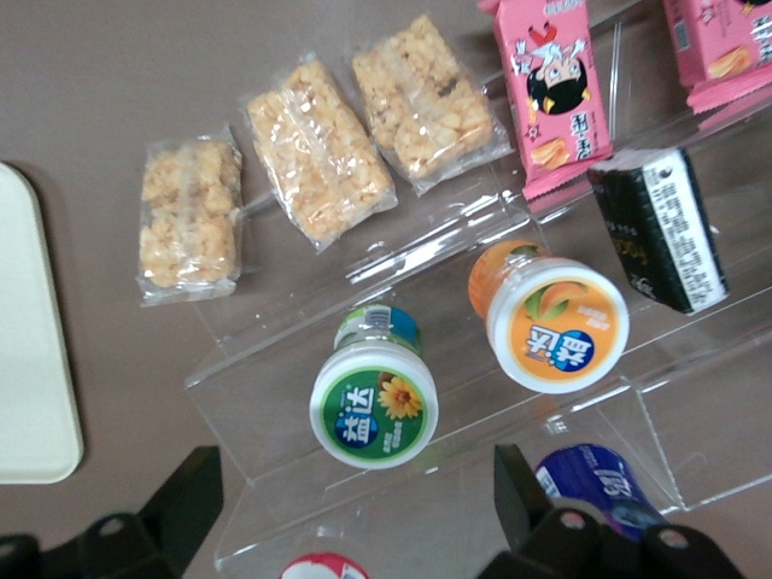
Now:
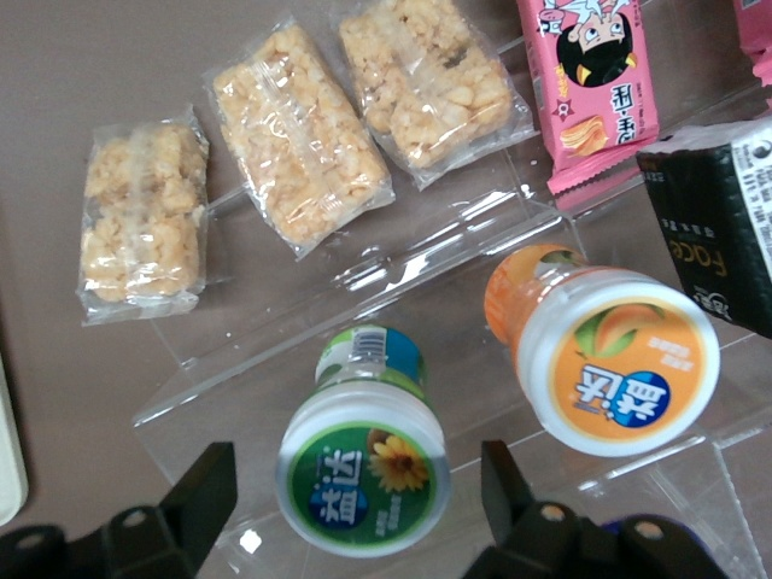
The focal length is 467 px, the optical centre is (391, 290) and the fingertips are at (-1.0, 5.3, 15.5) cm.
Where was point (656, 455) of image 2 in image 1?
[593, 397]
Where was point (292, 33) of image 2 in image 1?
[313, 66]
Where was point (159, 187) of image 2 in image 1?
[203, 193]
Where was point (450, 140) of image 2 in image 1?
[442, 156]
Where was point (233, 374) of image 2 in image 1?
[267, 344]
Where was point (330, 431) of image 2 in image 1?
[350, 374]
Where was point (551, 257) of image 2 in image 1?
[520, 250]
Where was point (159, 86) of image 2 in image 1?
[201, 108]
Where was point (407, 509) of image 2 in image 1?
[406, 432]
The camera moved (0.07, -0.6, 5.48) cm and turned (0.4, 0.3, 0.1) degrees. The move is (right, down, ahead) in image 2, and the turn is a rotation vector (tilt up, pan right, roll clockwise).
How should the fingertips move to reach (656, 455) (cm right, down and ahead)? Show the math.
Same point in image 1: (593, 397)
Lens distortion: small
Corrected for the turn = (593, 397) rotated by (-0.4, -0.3, -0.1) degrees = (591, 400)
Parallax in x = 591 − 656 = -65 px
Pixels from centre = 591 − 391 = 200 px
Depth = (focal length × move right − pixels from centre × move ahead) / parallax = (467 × 0.07 − 200 × 5.48) / (-65) = (32.69 − 1096) / (-65) = -1063.31 / (-65) = 16.4 cm
Right of the camera ≈ 9.4 cm
Down from the camera ≈ 5.9 cm
From the fingertips = (right, down, depth) − fingertips = (9.4, 5.9, 16.4) − (-1.0, 5.3, 15.5) = (10.4, 0.6, 0.9) cm
Is that point where the fingertips would close? no
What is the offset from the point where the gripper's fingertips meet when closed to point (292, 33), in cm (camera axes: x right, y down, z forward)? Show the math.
Same point in image 1: (313, 66)
Lens distortion: small
Corrected for the turn = (313, 66) rotated by (-0.4, -0.3, -0.1) degrees = (310, 70)
Parallax in y = 70 − 33 = 37 px
Pixels from centre = 70 − 290 = -220 px
Depth = (focal length × move down − pixels from centre × move ahead) / parallax = (467 × (-0.6) − (-220) × 5.48) / 37 = (-280.2 − (-1205.6)) / 37 = 925.4 / 37 = 25.0 cm
Right of the camera ≈ -5.4 cm
Down from the camera ≈ -13.9 cm
From the fingertips = (right, down, depth) − fingertips = (-5.4, -13.9, 25.0) − (-1.0, 5.3, 15.5) = (-4.4, -19.2, 9.5) cm
Is that point where the fingertips would close? no
